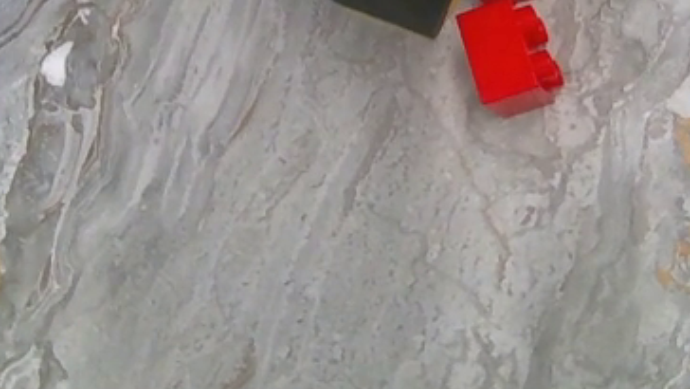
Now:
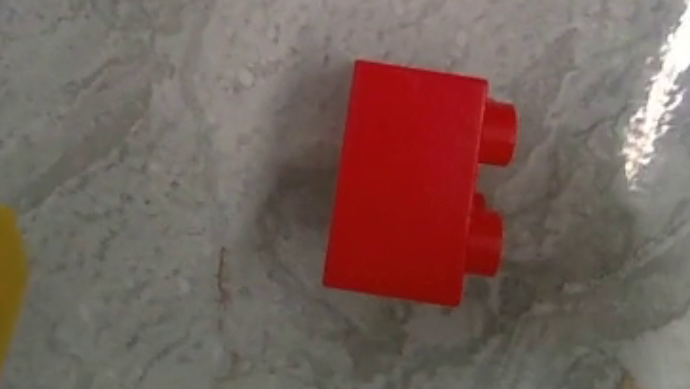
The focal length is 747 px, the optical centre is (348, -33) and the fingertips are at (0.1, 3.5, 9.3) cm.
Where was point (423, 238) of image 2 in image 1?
[513, 66]
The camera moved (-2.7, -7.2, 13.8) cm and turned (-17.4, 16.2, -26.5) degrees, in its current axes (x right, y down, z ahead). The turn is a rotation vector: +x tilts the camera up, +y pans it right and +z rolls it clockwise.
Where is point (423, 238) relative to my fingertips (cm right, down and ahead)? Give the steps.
Match in image 1: (513, 66)
Lens distortion: small
Corrected for the turn = (513, 66) rotated by (17.4, -16.2, 26.5) degrees = (296, -142)
Shift in y = -142 - 238 = -380 px
Pixels from centre = -142 - (-33) = -109 px
Depth = (focal length * move down - pixels from centre * move ahead) / shift = (747 * (-7.2) - (-109) * 13.8) / (-380) = (-5378.4 - (-1504.2)) / (-380) = -3874.2 / (-380) = 10.2 cm
Right of the camera = (x - centre x) * depth / focal length = (423 - 348) * 10.2 / 747 = 1.0 cm
Down from the camera = (y - centre y) * depth / focal length = (238 - (-33)) * 10.2 / 747 = 3.7 cm
From the fingertips = (right, down, depth) - fingertips = (1.0, 3.7, 10.2) - (0.1, 3.5, 9.3) = (0.9, 0.2, 0.9) cm
If I closed now, would that point be between the fingertips? maybe
